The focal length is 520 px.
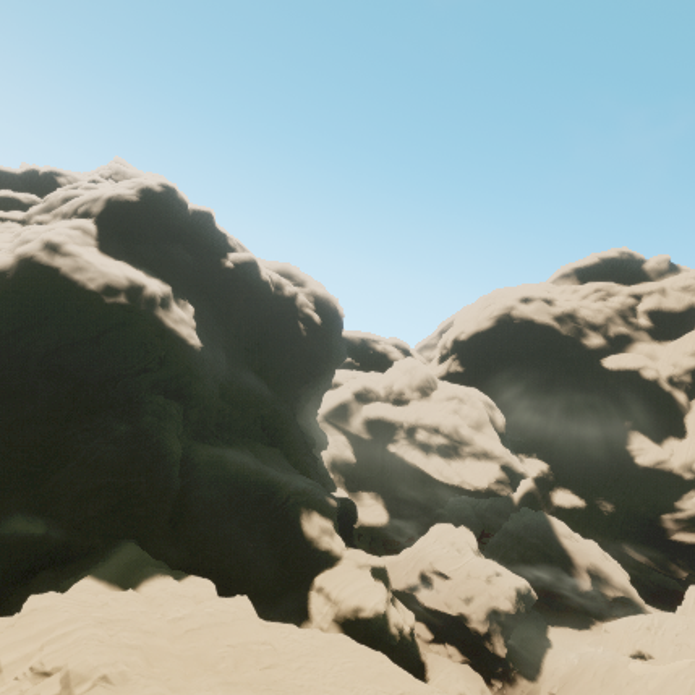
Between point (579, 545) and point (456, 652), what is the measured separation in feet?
114

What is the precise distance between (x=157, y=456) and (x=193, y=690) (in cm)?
1912

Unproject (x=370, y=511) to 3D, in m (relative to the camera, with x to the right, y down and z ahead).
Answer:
(3.64, 24.75, 76.04)

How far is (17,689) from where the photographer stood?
19785 millimetres

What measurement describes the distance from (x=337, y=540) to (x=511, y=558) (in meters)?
41.8

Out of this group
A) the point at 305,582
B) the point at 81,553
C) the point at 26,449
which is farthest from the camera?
the point at 305,582

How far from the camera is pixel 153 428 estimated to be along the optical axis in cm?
3945

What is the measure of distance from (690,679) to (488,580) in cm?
2128

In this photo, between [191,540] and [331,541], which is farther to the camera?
[331,541]

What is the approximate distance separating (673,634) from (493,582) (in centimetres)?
1863

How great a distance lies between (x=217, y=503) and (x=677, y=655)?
1800 inches

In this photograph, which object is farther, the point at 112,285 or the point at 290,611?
the point at 112,285

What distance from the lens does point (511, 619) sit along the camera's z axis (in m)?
52.6

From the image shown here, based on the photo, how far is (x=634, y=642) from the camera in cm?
4689

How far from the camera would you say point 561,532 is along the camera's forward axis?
7492 centimetres

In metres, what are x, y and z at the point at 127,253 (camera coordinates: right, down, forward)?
(-18.54, -7.77, 47.29)

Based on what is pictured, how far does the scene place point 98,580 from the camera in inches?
1071

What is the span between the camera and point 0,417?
3593 cm

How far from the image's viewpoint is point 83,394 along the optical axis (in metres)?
38.5

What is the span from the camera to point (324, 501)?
47077 mm

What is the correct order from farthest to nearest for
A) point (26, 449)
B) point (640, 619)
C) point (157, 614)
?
point (640, 619)
point (26, 449)
point (157, 614)

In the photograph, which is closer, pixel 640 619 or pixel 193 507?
pixel 193 507

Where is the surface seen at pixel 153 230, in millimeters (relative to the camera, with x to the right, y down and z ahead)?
(-18364, -10932, 53124)
